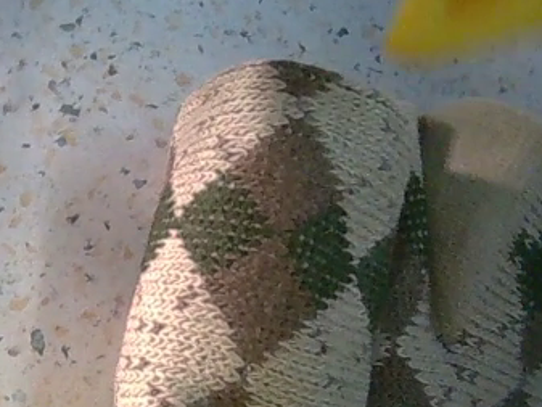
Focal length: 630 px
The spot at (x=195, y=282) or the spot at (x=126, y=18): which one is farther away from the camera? spot at (x=126, y=18)
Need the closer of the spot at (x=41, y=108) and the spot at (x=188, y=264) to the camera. spot at (x=188, y=264)
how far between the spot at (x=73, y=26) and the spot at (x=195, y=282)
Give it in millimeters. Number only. 75
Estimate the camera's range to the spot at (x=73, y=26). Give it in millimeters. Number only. 134
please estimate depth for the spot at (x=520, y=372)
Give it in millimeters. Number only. 125
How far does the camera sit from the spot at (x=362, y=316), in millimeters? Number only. 95
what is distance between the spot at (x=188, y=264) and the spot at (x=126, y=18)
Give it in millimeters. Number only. 73
